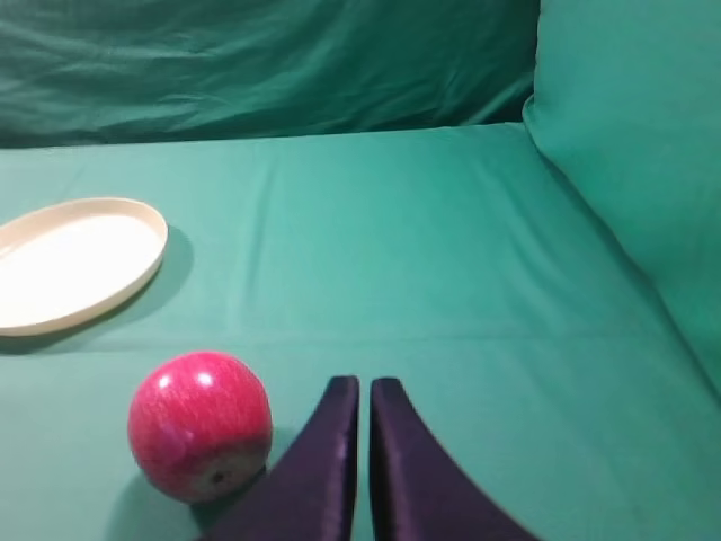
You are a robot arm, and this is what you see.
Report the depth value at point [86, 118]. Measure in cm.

73.3 cm

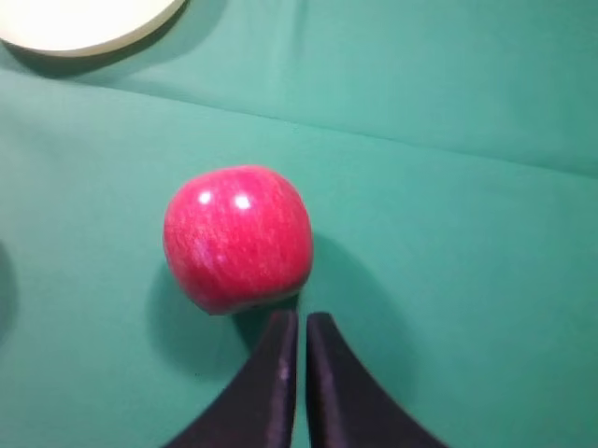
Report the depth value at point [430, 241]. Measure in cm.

28.6 cm

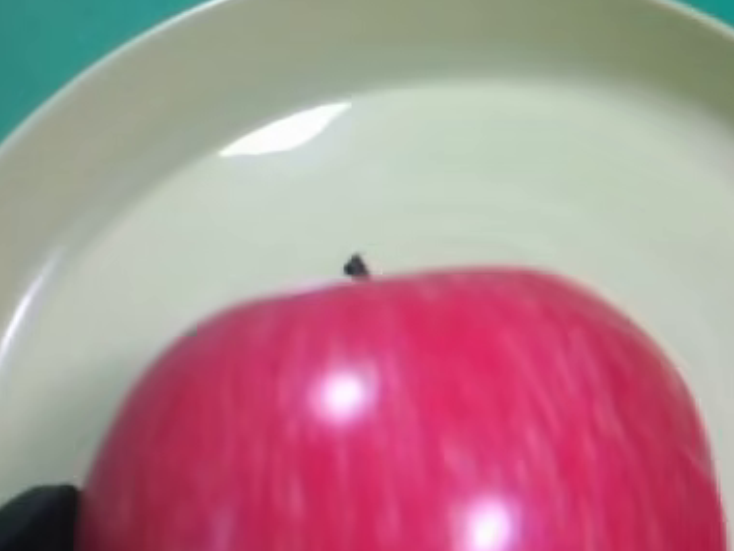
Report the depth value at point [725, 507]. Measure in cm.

15.5 cm

